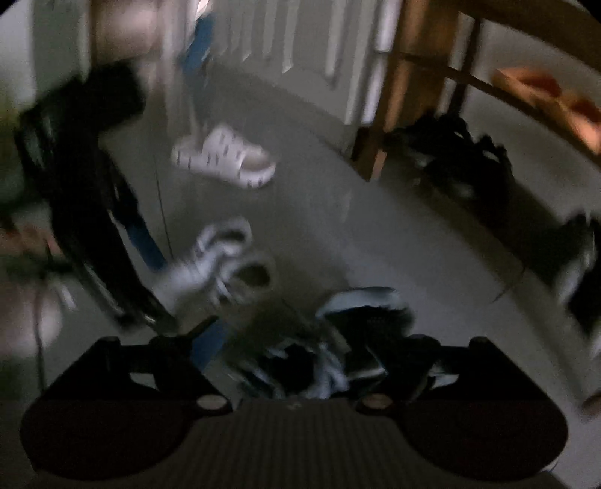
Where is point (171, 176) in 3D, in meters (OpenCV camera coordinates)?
(-0.276, -0.167, 0.521)

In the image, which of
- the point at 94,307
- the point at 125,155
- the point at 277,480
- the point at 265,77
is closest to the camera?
the point at 277,480

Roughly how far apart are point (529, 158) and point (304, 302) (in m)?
0.653

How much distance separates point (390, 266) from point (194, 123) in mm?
717

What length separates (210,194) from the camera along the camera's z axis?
0.484 metres

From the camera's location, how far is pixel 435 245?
1.463 ft

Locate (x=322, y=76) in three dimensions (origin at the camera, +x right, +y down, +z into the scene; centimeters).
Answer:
(4.4, -41.7, 55.4)

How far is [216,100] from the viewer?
950 millimetres

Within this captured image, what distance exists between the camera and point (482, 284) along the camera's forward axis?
390 millimetres

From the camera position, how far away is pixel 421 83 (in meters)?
0.439

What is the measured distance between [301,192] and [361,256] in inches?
7.14

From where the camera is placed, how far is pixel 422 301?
0.356m

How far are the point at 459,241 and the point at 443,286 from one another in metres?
0.136

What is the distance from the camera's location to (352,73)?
1.582 ft

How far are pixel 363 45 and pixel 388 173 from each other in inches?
11.94

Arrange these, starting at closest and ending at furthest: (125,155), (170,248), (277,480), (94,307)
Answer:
1. (277,480)
2. (94,307)
3. (170,248)
4. (125,155)

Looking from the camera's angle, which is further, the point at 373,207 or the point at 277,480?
the point at 373,207

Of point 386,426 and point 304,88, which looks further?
point 304,88

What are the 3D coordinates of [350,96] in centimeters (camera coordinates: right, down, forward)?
(9.9, -33.7, 52.0)

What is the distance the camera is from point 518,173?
53.2 centimetres

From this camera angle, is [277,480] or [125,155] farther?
[125,155]

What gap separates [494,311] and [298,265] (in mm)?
309

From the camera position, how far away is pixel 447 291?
0.373 meters
